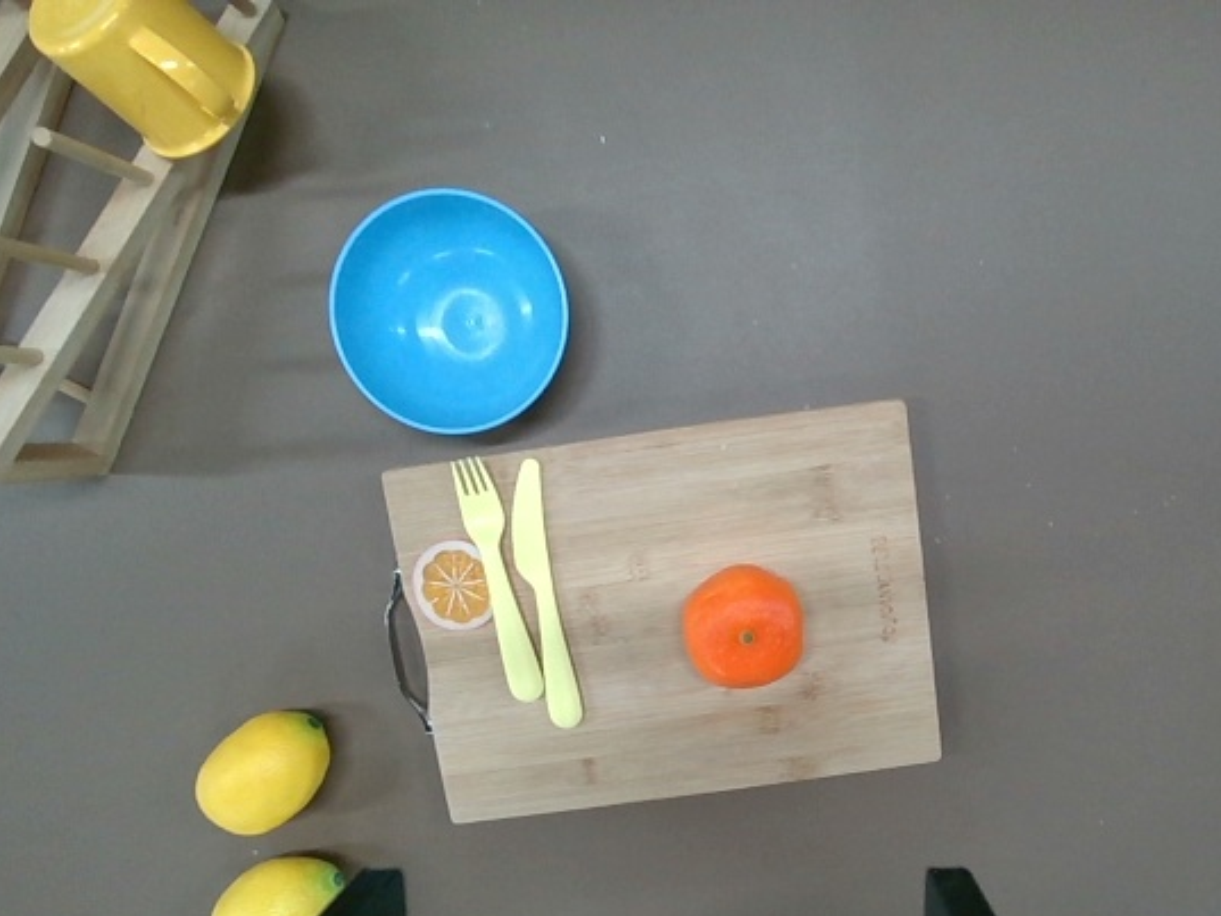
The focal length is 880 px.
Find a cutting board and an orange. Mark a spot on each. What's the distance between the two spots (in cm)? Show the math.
Cutting board: pixel (799, 494), depth ≈ 54.9 cm
Orange: pixel (744, 614), depth ≈ 50.2 cm
Offset in the image plane ≈ 8.0 cm
Depth offset = 54.9 − 50.2 = 4.7 cm
Distance = √(offset in the image plane² + depth offset²) = √(8.0² + 4.7²) = 9.3 cm
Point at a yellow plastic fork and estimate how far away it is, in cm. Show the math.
Position in the image: (480, 505)
Opposite edges: (469, 459), (530, 702)
Size in the image = √((530 − 469)² + (702 − 459)²) = 251 px
Physical size ≈ 15.7 cm
Depth = focal length × physical size ÷ size in the image = 880 × 15.7 ÷ 251 = 55.0 cm
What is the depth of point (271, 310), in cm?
54.2
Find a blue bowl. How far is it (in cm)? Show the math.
Position in the image: (446, 296)
Opposite edges: (449, 189), (449, 432)
Size in the image = 432 − 189 = 243 px
Physical size ≈ 13.5 cm
Depth = focal length × physical size ÷ size in the image = 880 × 13.5 ÷ 243 = 48.9 cm
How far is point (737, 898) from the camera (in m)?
0.60
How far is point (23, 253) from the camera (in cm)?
44.1
